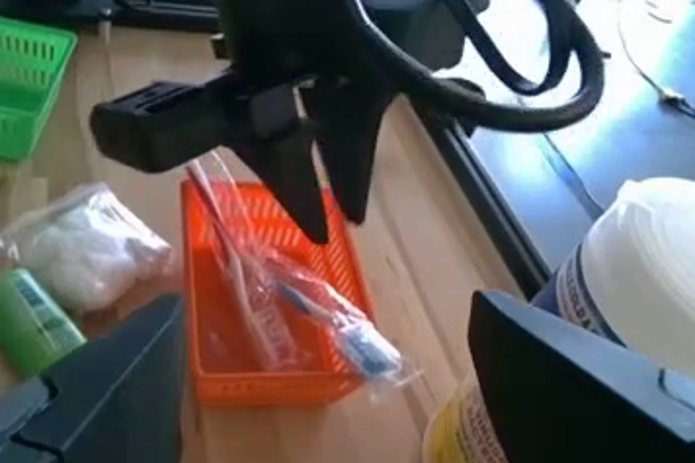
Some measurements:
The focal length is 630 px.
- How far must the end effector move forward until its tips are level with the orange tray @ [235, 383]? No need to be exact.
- Depth-wise, along the approach, the orange tray @ [235, 383] lies in front of the fingers by 7 inches.
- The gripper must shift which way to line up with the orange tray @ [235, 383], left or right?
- To bring the tool in line with the orange tray @ [235, 383], nudge it left.
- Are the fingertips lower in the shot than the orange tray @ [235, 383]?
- No.
